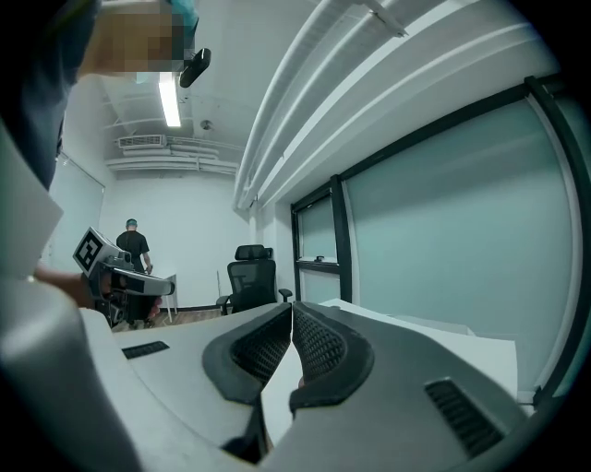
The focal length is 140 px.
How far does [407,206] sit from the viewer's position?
2.613 feet

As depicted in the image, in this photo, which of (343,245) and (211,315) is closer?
(343,245)

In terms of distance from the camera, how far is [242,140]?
8.213 feet

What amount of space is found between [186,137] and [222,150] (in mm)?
780

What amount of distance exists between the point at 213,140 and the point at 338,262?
3231 mm

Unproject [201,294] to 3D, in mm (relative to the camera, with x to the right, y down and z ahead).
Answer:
(-1771, 1179, 2278)

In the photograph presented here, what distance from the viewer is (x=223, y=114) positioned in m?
1.815

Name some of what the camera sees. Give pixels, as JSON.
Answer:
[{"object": "person", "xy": [137, 246]}]

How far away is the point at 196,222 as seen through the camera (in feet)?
7.888

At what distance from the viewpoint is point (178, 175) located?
2.287 metres

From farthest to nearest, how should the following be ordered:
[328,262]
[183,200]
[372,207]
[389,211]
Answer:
[183,200] → [328,262] → [372,207] → [389,211]

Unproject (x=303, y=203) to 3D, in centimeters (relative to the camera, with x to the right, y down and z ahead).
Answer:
(13.6, -42.1, 187.8)

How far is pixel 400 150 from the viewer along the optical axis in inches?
30.62

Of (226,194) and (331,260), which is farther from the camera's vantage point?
(226,194)

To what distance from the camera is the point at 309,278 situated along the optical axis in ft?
6.191

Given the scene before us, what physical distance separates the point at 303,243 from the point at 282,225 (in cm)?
42.0

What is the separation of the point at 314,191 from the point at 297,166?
0.374 m

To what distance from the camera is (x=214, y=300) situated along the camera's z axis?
236.8cm
